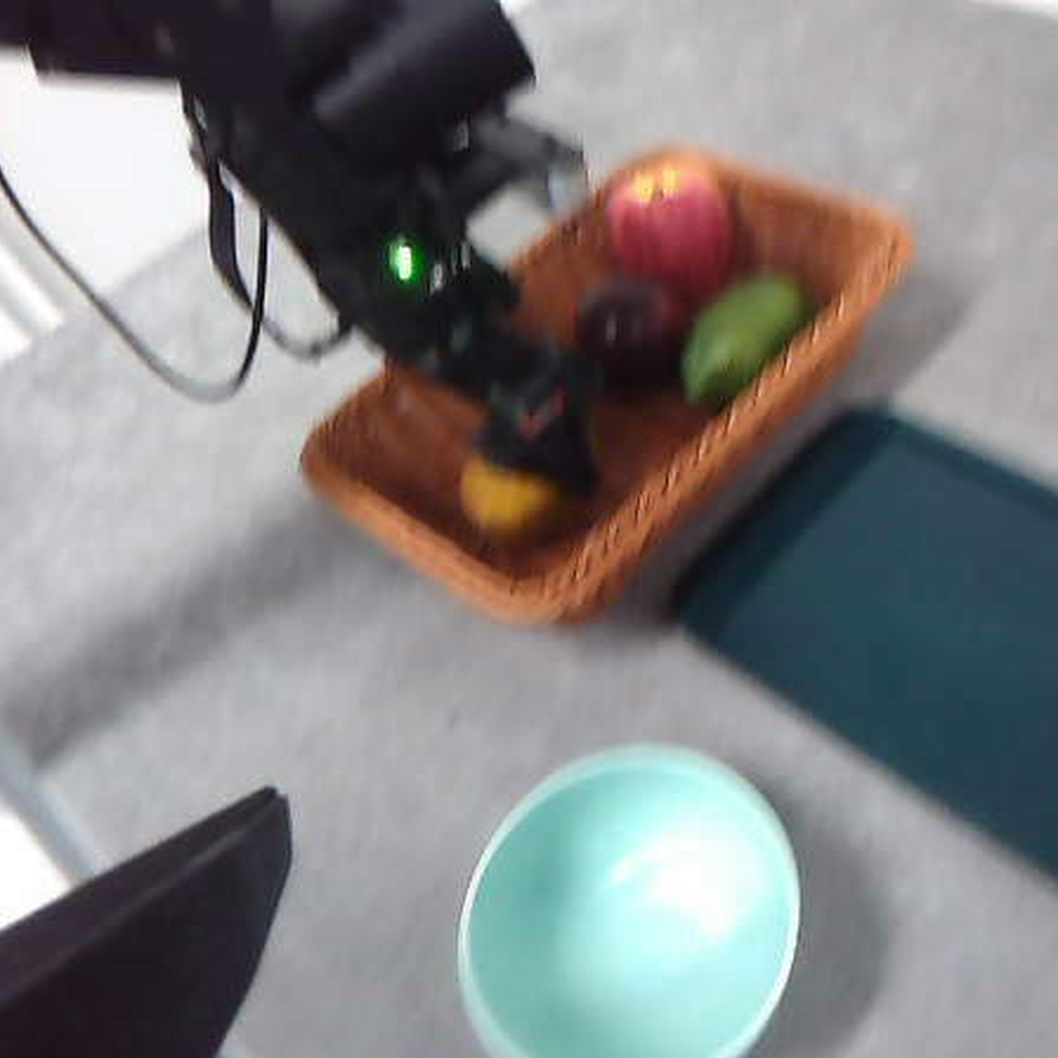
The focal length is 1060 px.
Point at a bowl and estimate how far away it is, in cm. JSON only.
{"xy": [627, 926], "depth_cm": 42.2}
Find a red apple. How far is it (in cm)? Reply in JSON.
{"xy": [669, 225], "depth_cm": 56.1}
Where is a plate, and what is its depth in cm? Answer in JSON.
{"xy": [1016, 650], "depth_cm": 45.2}
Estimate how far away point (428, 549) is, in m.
0.478
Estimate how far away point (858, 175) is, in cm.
66.7
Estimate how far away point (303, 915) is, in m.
0.456
